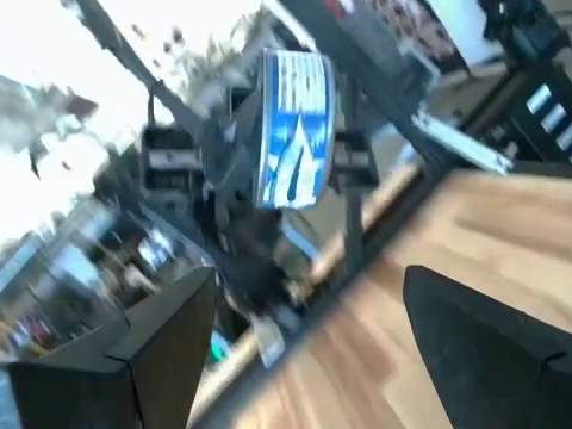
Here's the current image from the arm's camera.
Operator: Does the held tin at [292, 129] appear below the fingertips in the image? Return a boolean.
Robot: False.
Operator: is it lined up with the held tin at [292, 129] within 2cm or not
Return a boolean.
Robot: false
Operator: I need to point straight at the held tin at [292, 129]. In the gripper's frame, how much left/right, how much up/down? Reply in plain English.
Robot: To center the held tin at [292, 129] on the tool axis, the gripper moves 0.004m to the left and 0.031m up.
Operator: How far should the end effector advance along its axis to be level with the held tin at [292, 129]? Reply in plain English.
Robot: In the pointing direction, the distance still to close between the jaws and the held tin at [292, 129] is 0.102m.
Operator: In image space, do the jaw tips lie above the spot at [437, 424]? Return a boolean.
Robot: True.
